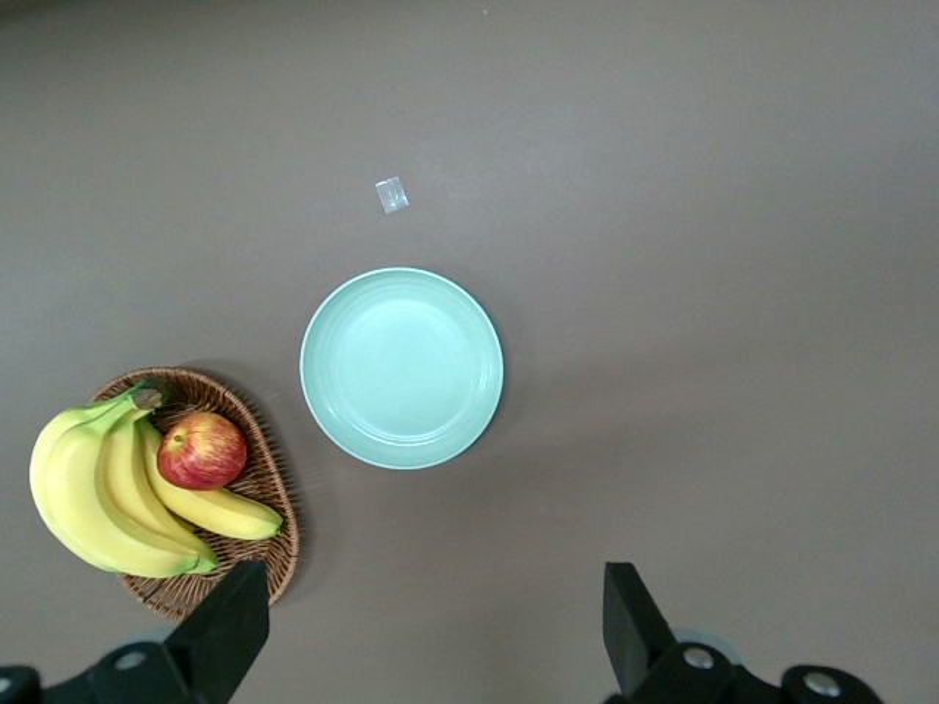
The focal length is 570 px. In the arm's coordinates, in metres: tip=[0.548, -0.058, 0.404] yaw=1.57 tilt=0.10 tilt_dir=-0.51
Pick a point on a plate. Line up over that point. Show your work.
Plate: pixel (402, 367)
Where the gripper would land: (484, 349)
Gap right in the image ≈ -0.082 m
Gap up in the image ≈ -0.018 m
Image right, in the arm's axes = (cos(yaw), sin(yaw)) = (cos(1.57), sin(1.57)) = (0.001, 1.000)
Image up, in the arm's axes = (-sin(yaw), cos(yaw)) = (-1.000, 0.001)
Move = gap right × image right + gap up × image up = -0.082 × (0.001, 1.000) + (-0.018) × (-1.000, 0.001) = (0.018, -0.082) m
Goal = tip + move = (0.548, -0.058) + (0.018, -0.082) = (0.566, -0.140) m
Length of the move = √(0.018² + (-0.082)²) = 0.084 m
Already lined up (within 0.02 m)? 0.084 ≥ 0.02, so no
